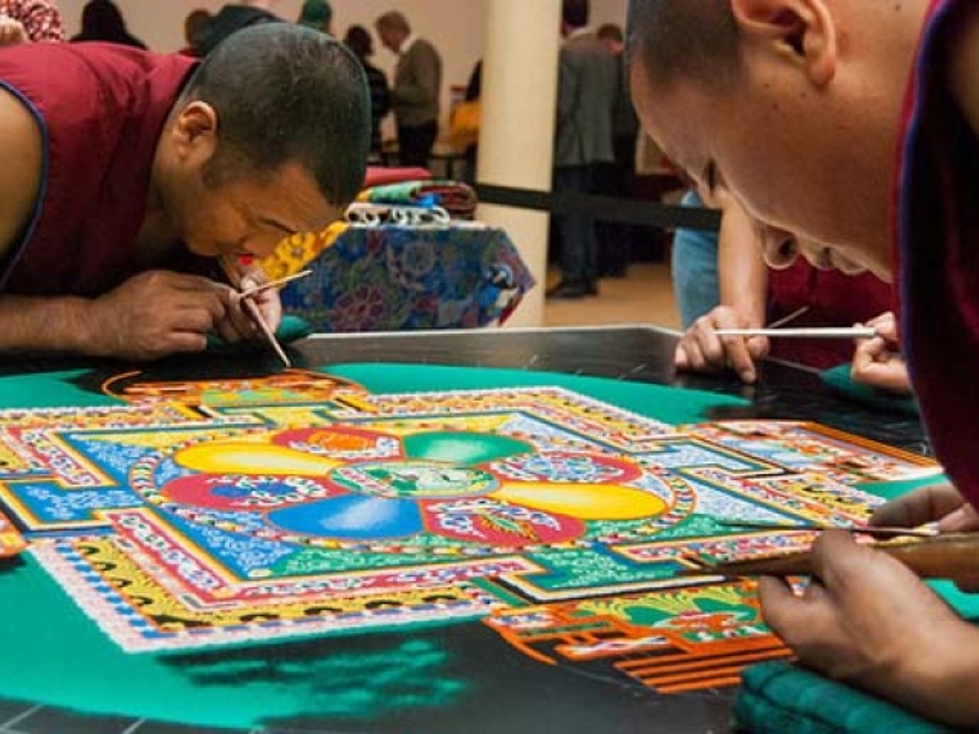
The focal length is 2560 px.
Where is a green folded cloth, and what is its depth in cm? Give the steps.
Location: (866, 392)
Opposite edges: (820, 373), (917, 412)
Span in the image = sqrt((917 - 820)^2 + (412 - 373)^2) = 105 px
Actual span: about 17.0 cm
Distance from the camera = focal length * actual span / span in the image = 2560 * 17.0 / 105 = 414.5 cm
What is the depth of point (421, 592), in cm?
296.2
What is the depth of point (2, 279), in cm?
432.6
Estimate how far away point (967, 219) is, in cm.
257.5
